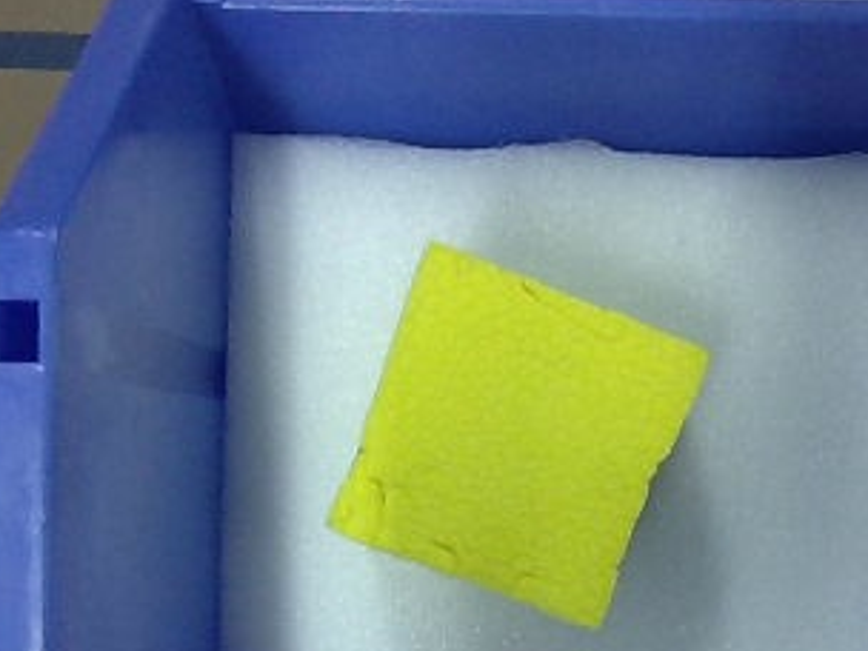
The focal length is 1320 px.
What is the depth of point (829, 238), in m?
0.32
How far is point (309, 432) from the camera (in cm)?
32.0
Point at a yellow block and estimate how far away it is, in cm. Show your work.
Pixel: (532, 404)
Endpoints: (463, 577), (570, 297)
Size in pixels = √((570 - 463)² + (577 - 297)²) = 300 px
True size ≈ 5.9 cm
Distance = focal length × true size / size in pixels = 1320 × 5.9 / 300 = 26.0 cm
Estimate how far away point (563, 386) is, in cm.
25.7
